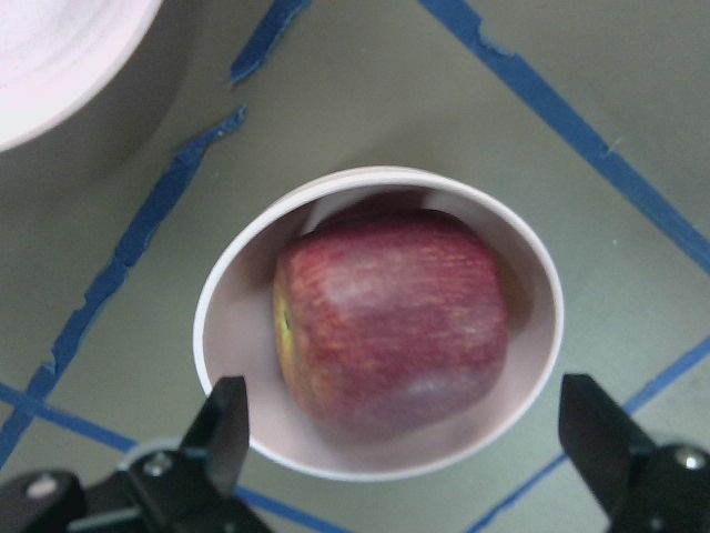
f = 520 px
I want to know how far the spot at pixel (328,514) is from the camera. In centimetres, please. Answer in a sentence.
The spot at pixel (328,514) lies at roughly 28.2 centimetres from the camera.

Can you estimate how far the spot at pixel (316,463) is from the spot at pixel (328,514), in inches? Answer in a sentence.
The Euclidean distance from the spot at pixel (328,514) to the spot at pixel (316,463) measures 4.4 inches.

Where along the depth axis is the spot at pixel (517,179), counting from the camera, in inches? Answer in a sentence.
The camera is separated from the spot at pixel (517,179) by 8.0 inches.

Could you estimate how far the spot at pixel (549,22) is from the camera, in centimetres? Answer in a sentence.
The spot at pixel (549,22) lies at roughly 17.8 centimetres from the camera.

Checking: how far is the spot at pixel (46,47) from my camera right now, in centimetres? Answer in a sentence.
In camera coordinates, the spot at pixel (46,47) has a depth of 16.1 centimetres.

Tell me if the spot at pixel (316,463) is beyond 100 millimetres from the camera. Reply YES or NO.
YES

